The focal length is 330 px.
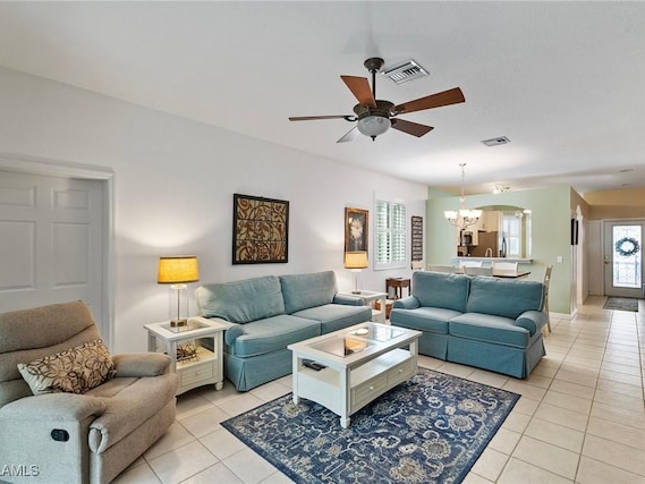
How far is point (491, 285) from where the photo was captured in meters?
4.18

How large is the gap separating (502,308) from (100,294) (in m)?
4.44

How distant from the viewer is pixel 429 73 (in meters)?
2.63

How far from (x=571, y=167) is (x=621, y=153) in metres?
0.96

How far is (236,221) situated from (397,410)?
2.75 m

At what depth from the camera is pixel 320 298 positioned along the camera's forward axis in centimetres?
471

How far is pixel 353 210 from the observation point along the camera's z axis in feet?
19.2

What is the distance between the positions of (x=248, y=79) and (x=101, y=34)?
1.04 meters

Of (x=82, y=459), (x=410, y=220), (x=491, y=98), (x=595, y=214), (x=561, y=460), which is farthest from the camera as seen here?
(x=595, y=214)

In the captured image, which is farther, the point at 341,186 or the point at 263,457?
the point at 341,186

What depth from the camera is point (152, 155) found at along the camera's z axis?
11.2ft

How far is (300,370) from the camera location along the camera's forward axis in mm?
2918

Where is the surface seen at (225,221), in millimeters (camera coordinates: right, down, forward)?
(-1201, -250, 4049)

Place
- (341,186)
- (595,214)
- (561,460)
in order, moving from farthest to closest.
(595,214) → (341,186) → (561,460)

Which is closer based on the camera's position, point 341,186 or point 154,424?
point 154,424

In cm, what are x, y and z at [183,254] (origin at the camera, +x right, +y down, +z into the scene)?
(-155, 14, 366)

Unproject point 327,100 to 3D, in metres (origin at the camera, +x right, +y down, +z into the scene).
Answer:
(0.04, -1.35, 3.15)

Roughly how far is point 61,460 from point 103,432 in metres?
0.27

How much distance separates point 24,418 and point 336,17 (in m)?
2.92

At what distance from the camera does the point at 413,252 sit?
7.53 meters

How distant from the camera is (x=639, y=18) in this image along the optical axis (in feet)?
6.47

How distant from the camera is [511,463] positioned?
2137 mm

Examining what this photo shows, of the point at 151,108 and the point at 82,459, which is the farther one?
the point at 151,108
